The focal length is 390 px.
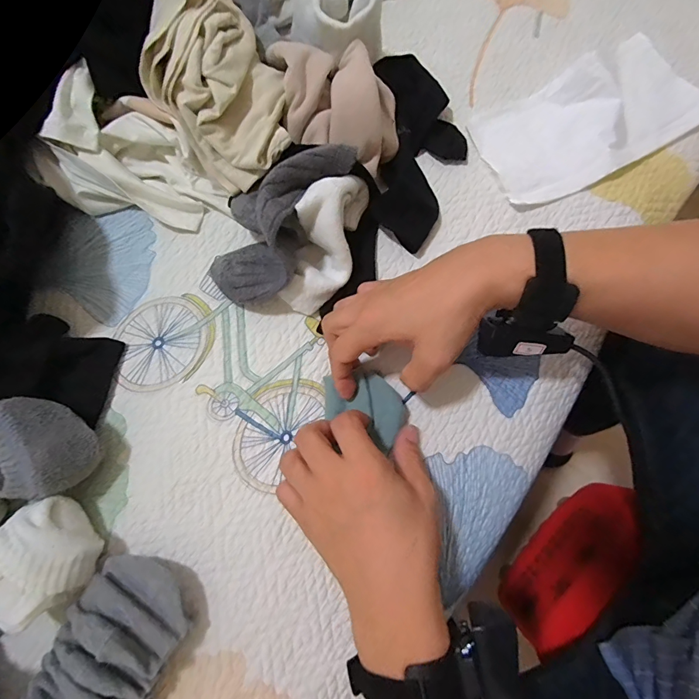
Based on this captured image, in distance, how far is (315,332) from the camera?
0.404m

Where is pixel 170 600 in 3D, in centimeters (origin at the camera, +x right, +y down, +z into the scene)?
(-14.8, 20.6, 32.4)

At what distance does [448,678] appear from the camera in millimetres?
253

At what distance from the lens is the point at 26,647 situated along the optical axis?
1.112 feet

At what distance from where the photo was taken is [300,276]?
1.270ft

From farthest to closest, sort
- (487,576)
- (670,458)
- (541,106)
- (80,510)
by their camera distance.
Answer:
1. (487,576)
2. (541,106)
3. (670,458)
4. (80,510)

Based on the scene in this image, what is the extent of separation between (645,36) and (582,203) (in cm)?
24.3

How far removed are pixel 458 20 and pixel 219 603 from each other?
0.699m

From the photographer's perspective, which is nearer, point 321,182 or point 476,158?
point 321,182

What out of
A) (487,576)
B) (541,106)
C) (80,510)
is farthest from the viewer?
(487,576)

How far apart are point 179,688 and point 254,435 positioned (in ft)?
0.701

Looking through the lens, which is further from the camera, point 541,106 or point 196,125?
point 541,106

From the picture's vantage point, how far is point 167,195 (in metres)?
0.431

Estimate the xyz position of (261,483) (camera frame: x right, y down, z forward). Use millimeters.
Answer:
(-83, 125, 369)

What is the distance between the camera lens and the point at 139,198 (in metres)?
0.419

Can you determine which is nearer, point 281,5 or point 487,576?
point 281,5

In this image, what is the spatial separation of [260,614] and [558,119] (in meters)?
0.591

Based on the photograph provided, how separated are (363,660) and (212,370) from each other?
273 mm

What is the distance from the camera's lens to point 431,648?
0.252 meters

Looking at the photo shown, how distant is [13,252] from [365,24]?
16.96 inches

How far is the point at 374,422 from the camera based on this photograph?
37.0 centimetres

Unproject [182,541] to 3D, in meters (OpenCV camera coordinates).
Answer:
(-0.153, 0.176, 0.362)

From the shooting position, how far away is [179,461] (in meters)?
0.374
